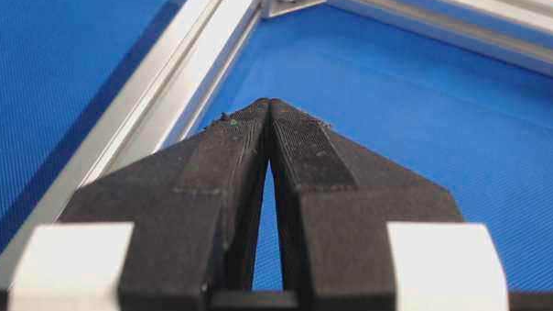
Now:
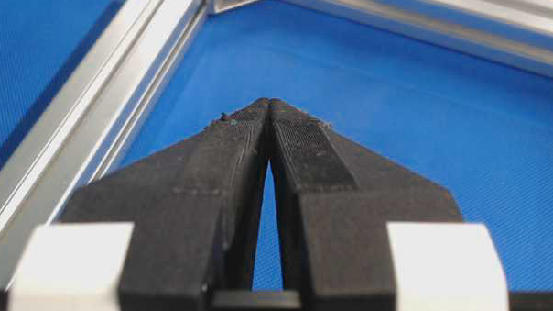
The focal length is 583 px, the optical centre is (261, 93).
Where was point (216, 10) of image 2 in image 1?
[270, 14]
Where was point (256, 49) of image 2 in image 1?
[310, 55]
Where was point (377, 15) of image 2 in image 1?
[432, 24]
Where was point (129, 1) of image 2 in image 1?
[187, 3]
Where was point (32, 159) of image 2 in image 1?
[94, 156]
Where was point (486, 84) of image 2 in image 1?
[541, 98]
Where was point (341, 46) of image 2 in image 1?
[395, 54]
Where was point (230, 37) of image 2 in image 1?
[283, 41]
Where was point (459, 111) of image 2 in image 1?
[513, 124]
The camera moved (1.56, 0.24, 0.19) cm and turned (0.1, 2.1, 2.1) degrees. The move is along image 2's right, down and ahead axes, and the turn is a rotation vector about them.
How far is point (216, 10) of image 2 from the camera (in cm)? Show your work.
Match in image 1: (270, 14)
Lens distortion: small
With the camera's turn undone = (270, 14) rotated by (-0.1, -2.1, -2.1) degrees = (246, 15)
Parallax in x = 246 - 216 = 30 px
Pixels from centre = 246 - 261 = -15 px
Depth = (focal length × move right - pixels from centre × move ahead) / parallax = (583 × 1.56 - (-15) × 0.19) / 30 = (909.48 - (-2.85)) / 30 = 912.33 / 30 = 30.4 cm
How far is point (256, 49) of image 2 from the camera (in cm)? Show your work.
Match in image 1: (310, 55)
Lens distortion: small
With the camera's turn undone = (310, 55) rotated by (-0.1, -2.1, -2.1) degrees = (287, 55)
Parallax in x = 287 - 256 = 31 px
Pixels from centre = 287 - 261 = 26 px
Depth = (focal length × move right - pixels from centre × move ahead) / parallax = (583 × 1.56 - 26 × 0.19) / 31 = (909.48 - 4.94) / 31 = 904.54 / 31 = 29.2 cm
